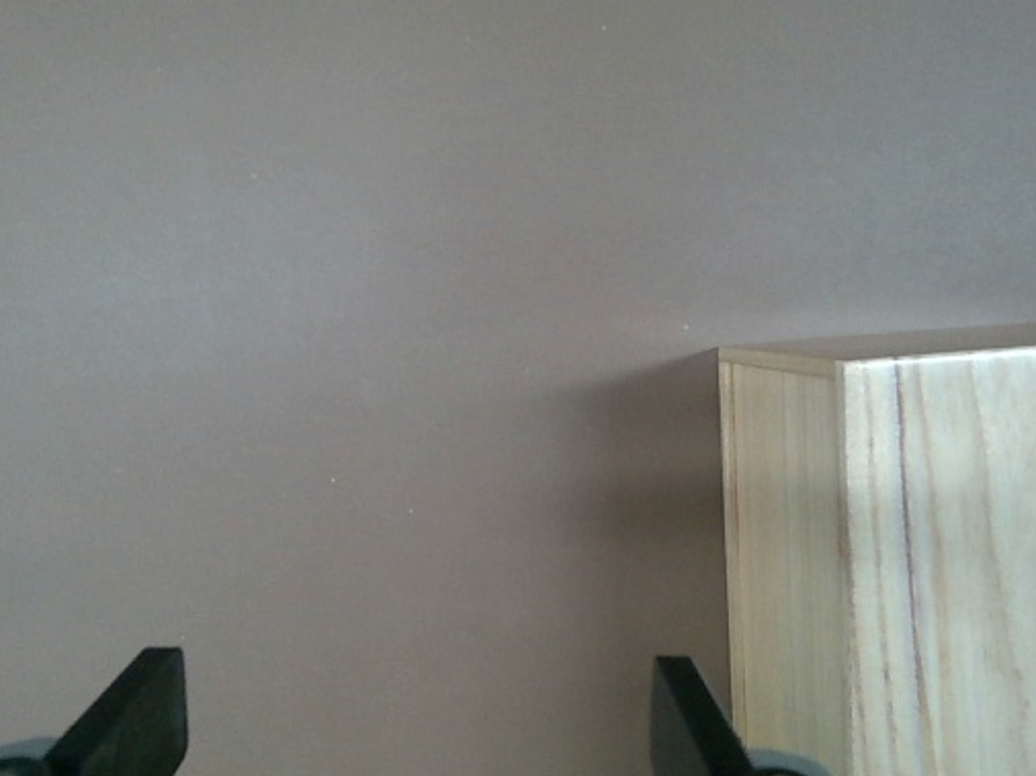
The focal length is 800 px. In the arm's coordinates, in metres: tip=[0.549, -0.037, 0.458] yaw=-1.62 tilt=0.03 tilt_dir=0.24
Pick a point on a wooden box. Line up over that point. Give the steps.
Wooden box: at (924, 480)
Spot straight below the gripper: (462, 445)
Gap right in the picture ≈ 0.248 m
Gap up in the picture ≈ 0.001 m
Picture right, in the arm's axes = (cos(yaw), sin(yaw)) = (cos(-1.62), sin(-1.62)) = (-0.049, -0.999)
Picture up, in the arm's axes = (-sin(yaw), cos(yaw)) = (0.999, -0.049)
Move = gap right · picture right + gap up · picture up = 0.248 · (-0.049, -0.999) + 0.001 · (0.999, -0.049) = (-0.011, -0.248) m
Target = tip + move = (0.549, -0.037) + (-0.011, -0.248) = (0.538, -0.285) m
Distance to move = √((-0.011)² + (-0.248)²) = 0.248 m
Lined up before the move (within 0.02 m)? 0.248 ≥ 0.02, so no
